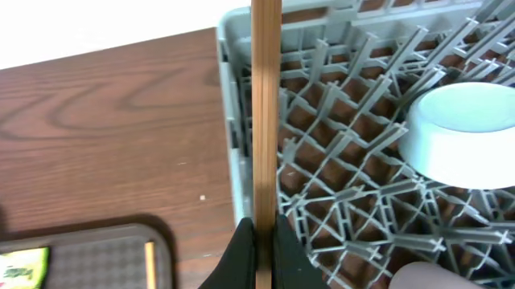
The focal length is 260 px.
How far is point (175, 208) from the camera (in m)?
0.33
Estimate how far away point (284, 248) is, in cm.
6.8
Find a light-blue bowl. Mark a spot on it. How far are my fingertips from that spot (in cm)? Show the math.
Where the fingertips would meet: pixel (254, 239), depth ≈ 9.5 cm
Light-blue bowl: pixel (462, 132), depth ≈ 22.0 cm
Ahead = object depth - fingertip depth = 22.0 - 9.5 = 12.5 cm
Right of the fingertips ≈ 17.7 cm
Down from the fingertips ≈ -4.5 cm
Distance = √(ahead² + right² + down²) = √(12.5² + 17.7² + (-4.5)²) = 22.1 cm
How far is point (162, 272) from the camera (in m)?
0.31
